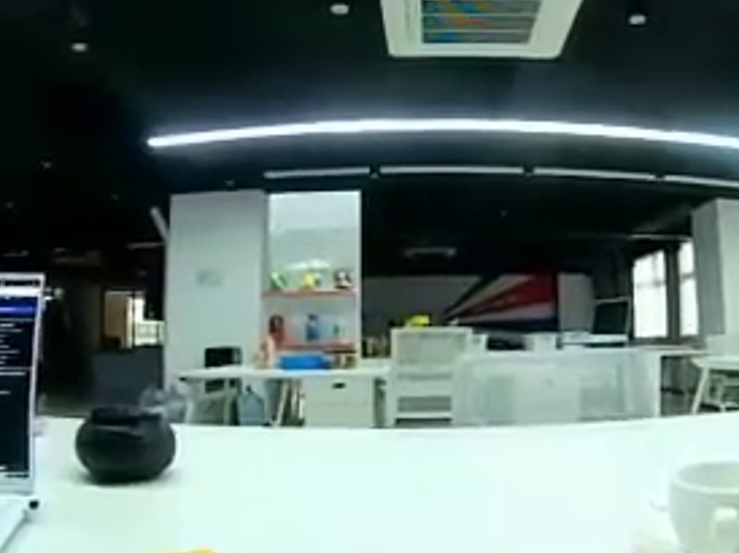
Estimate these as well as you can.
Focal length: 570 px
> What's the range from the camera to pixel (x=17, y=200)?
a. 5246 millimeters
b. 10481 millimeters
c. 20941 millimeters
a
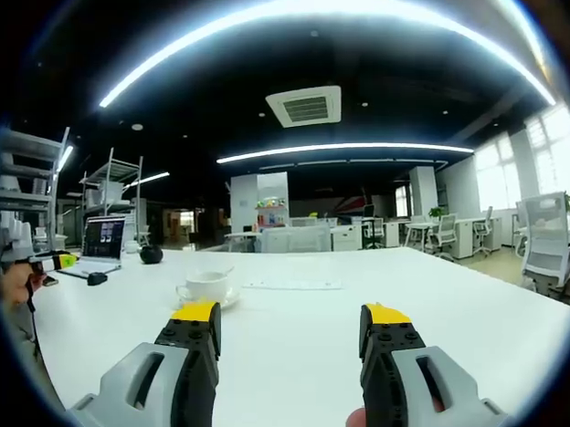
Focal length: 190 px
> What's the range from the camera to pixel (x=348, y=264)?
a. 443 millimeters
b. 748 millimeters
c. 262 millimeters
b
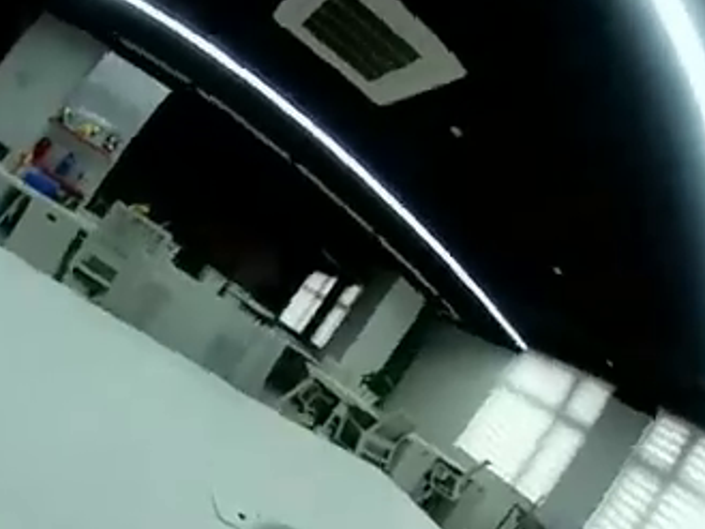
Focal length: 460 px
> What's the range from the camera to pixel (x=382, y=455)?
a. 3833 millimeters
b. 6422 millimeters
a
